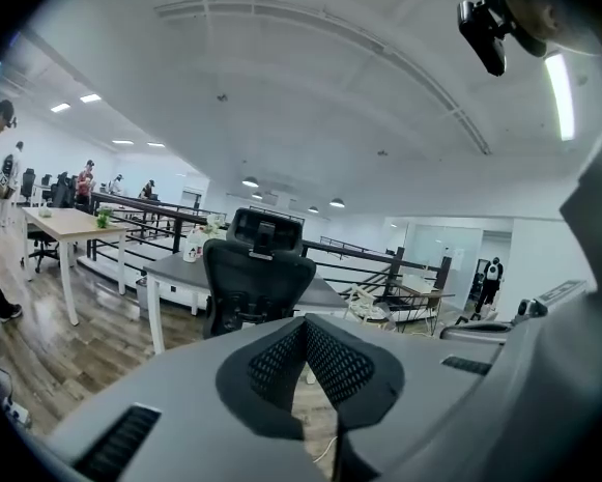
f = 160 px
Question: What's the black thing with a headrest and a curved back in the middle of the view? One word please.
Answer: Chair

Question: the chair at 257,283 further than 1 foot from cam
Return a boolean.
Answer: true

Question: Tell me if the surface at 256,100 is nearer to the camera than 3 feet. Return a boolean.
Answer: false

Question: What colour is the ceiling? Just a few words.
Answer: White or pale grey

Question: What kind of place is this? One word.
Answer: Office

